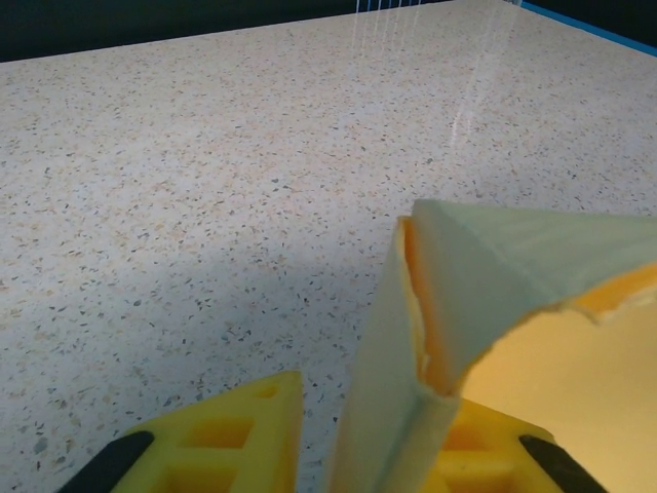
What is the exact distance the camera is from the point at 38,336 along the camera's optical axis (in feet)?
0.55

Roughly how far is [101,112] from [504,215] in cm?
32.2

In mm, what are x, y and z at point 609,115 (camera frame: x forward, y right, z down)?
(350, 249, -115)

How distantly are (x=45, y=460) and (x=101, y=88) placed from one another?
0.28 metres

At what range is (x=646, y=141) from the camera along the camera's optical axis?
322 millimetres

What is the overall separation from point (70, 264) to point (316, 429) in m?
0.14

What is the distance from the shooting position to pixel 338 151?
279 mm

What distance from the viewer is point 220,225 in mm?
221

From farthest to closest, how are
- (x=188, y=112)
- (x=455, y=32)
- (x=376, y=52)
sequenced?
(x=455, y=32) → (x=376, y=52) → (x=188, y=112)

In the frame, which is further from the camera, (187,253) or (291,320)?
(187,253)

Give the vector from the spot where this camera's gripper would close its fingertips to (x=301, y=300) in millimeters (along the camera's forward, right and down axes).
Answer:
(97, -14, -8)

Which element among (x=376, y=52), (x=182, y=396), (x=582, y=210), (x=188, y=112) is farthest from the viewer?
(x=376, y=52)

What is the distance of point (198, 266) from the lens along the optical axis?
199 mm

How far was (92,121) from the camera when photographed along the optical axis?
0.931ft

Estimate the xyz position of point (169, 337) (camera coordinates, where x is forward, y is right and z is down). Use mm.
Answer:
(171, -68, 39)

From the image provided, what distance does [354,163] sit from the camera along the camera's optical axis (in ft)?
0.89

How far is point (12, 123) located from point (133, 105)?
80 mm

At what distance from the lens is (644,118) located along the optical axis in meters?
0.35

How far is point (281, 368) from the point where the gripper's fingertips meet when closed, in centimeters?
7.7

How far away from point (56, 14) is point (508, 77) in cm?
42.7

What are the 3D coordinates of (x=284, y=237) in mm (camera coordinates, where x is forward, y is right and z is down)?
(217, -24, -4)

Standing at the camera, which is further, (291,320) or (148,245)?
(148,245)

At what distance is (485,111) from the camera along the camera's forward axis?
0.34 meters

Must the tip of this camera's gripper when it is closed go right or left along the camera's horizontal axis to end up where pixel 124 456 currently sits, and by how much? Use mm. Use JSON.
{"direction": "left", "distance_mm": 31}

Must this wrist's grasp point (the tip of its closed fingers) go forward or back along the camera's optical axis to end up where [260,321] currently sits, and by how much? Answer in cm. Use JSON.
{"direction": "forward", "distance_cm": 8.7}

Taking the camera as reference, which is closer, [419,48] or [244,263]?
[244,263]

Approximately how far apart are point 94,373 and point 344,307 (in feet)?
0.35
